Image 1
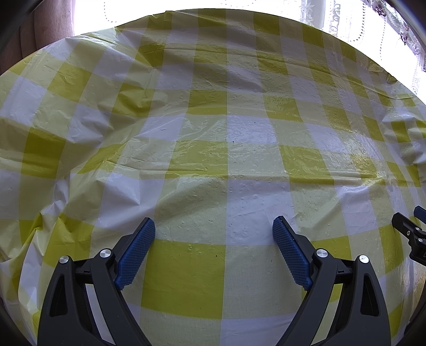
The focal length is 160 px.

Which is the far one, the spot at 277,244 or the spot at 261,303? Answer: the spot at 277,244
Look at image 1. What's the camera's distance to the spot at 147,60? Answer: 225 mm
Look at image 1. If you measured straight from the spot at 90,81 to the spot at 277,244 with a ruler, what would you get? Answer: 294 mm
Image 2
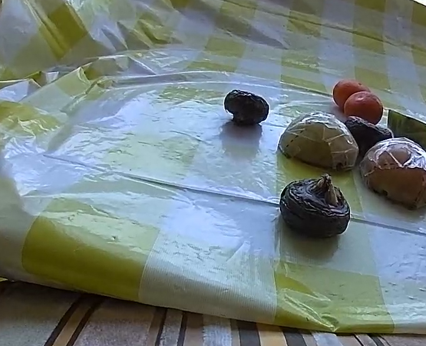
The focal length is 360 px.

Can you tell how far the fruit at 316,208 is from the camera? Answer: 184 mm
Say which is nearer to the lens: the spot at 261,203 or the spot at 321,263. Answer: the spot at 321,263
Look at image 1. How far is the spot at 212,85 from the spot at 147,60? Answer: 134 mm
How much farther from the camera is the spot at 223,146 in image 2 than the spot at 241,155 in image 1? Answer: 105 mm
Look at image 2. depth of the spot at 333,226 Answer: 185 mm
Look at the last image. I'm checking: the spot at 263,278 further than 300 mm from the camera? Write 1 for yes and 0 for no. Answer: 0
